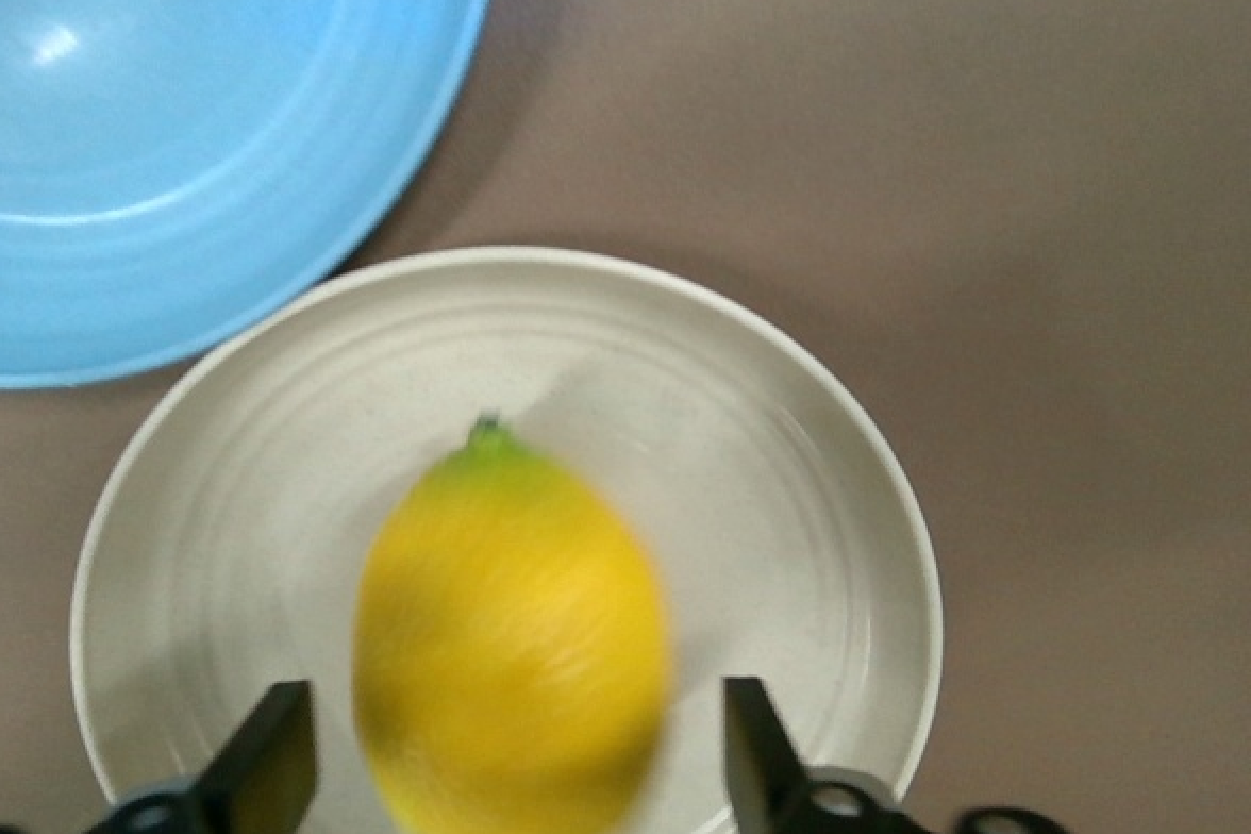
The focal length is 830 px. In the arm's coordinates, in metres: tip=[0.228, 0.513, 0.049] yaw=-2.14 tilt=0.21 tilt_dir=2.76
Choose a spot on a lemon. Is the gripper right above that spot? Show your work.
Lemon: pixel (509, 652)
Spot straight below the gripper: (521, 700)
Error right in the picture ≈ -0.002 m
Error up in the picture ≈ 0.012 m
Picture right, in the arm's axes = (cos(yaw), sin(yaw)) = (cos(-2.14), sin(-2.14)) = (-0.539, -0.842)
Picture up, in the arm's axes = (-sin(yaw), cos(yaw)) = (0.842, -0.539)
Move = error right * picture right + error up * picture up = -0.002 * (-0.539, -0.842) + 0.012 * (0.842, -0.539) = (0.011, -0.005) m
Goal = tip + move = (0.228, 0.513) + (0.011, -0.005) = (0.239, 0.508) m
Length of the move = sqrt(0.011^2 + (-0.005)^2) = 0.012 m
Lined up (within 0.02 m)? 0.012 < 0.02, so yes
